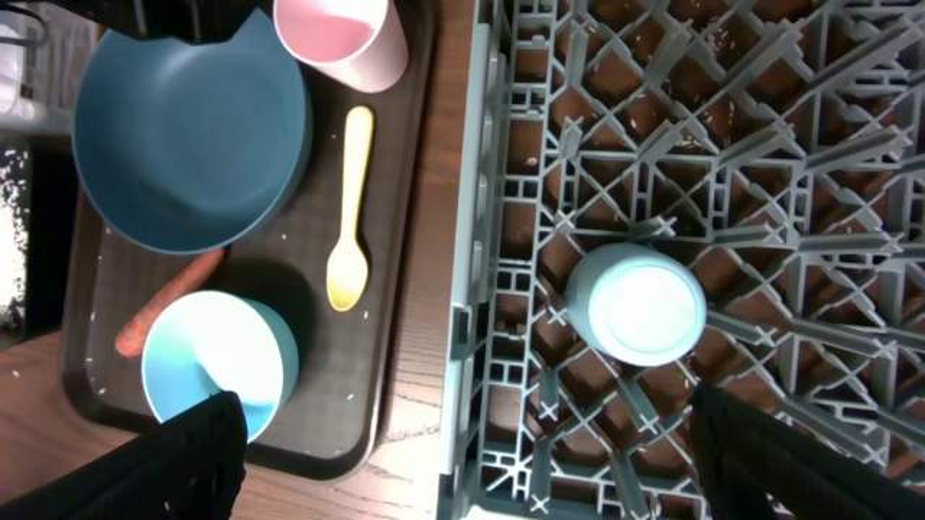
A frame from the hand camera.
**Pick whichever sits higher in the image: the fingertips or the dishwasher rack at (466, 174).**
The dishwasher rack at (466, 174) is higher in the image.

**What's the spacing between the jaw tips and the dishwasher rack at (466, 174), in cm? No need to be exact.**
The fingertips are 18 cm from the dishwasher rack at (466, 174).

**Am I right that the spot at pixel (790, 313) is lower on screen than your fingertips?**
No.

